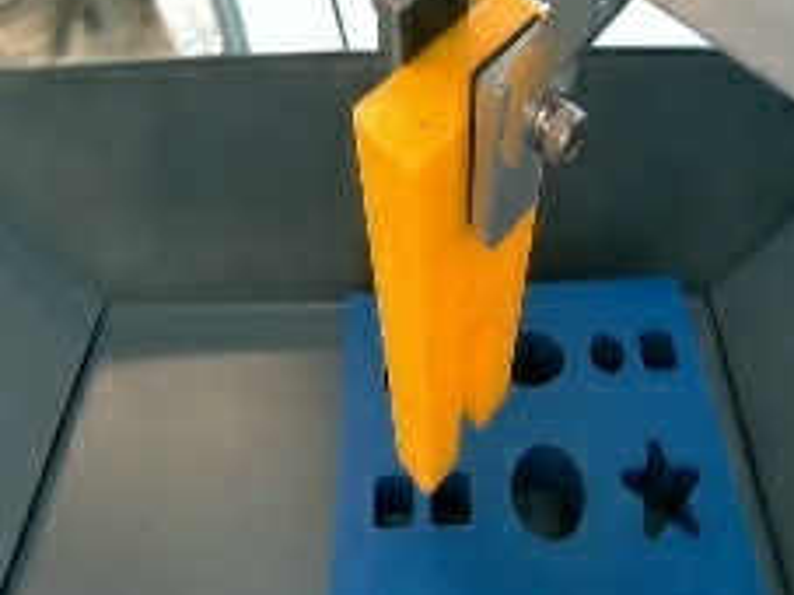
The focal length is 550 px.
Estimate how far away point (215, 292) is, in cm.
43.0
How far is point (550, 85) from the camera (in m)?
0.114
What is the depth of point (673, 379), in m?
0.343
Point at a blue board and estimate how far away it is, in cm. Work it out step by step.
Position in the image: (585, 558)
Edges: (337, 504), (736, 504)
Size in the image = 736 - 337 = 399 px
True size ≈ 22.6 cm
Depth = focal length × true size / size in the image = 550 × 22.6 / 399 = 31.2 cm
